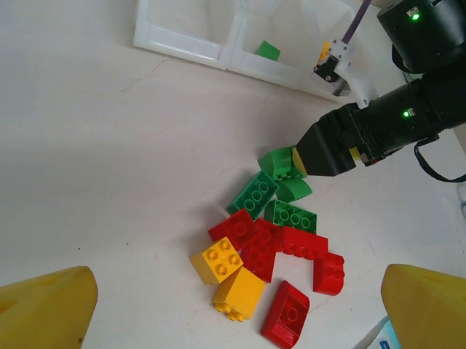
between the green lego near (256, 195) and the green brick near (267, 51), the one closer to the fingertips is the green lego.
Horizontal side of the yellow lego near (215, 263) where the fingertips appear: right
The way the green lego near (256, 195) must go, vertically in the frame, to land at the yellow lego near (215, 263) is down.
